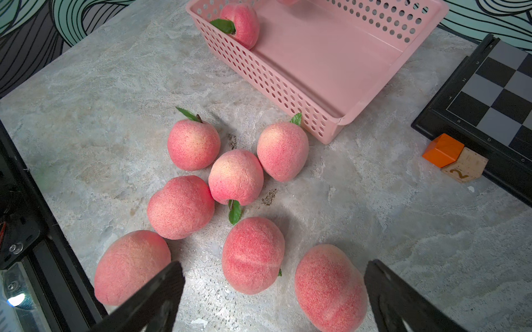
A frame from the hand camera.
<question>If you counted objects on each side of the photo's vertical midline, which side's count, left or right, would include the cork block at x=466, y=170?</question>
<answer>right</answer>
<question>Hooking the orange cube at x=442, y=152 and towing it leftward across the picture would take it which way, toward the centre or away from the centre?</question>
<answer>toward the centre</answer>
